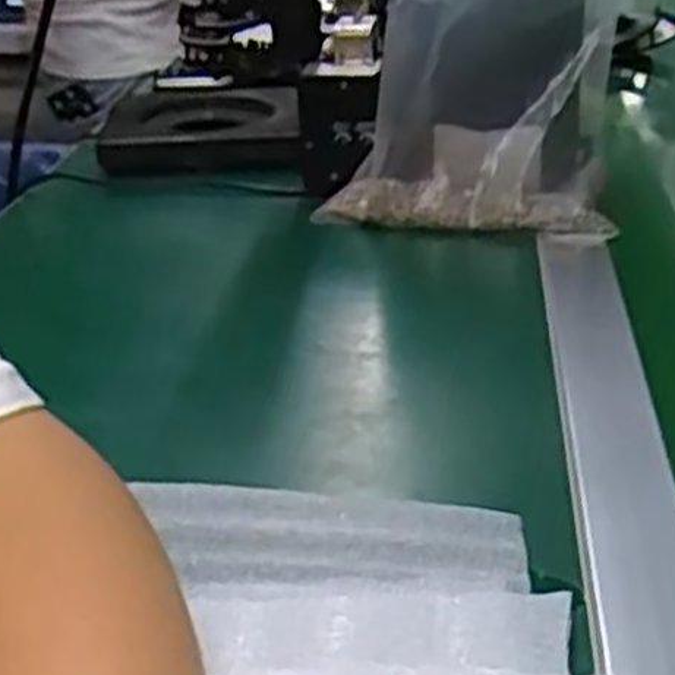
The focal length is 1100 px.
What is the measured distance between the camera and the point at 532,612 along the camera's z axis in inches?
13.57

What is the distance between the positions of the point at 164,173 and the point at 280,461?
39.3 cm

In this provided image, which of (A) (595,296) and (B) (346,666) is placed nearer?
(B) (346,666)

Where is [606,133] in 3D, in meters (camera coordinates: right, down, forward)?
(0.276, -0.206, 1.128)

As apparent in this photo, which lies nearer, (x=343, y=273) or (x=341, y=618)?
(x=341, y=618)

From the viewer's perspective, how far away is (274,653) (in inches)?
13.07

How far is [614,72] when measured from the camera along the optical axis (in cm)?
111.8

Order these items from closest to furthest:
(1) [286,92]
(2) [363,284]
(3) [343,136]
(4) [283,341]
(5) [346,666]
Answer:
(5) [346,666]
(4) [283,341]
(2) [363,284]
(3) [343,136]
(1) [286,92]

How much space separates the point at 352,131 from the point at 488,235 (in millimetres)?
118

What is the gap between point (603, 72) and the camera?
1.11 meters

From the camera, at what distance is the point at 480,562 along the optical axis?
1.243ft

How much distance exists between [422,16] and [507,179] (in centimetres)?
11.1

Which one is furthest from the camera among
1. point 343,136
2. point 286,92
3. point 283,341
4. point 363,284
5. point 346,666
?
point 286,92

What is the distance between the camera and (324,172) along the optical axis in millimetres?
760

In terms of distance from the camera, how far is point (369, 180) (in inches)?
28.28

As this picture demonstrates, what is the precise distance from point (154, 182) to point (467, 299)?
0.27 meters

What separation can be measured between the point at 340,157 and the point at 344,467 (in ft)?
1.16

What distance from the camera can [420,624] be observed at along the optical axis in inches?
13.38

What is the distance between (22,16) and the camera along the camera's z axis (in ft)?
6.65

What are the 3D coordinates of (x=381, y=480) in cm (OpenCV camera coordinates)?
(1.8, 5.7, 43.2)

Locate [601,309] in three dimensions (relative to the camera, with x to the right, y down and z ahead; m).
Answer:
(0.139, -0.014, 0.573)

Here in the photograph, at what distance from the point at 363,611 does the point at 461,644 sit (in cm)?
3.8

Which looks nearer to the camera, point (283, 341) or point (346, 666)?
point (346, 666)
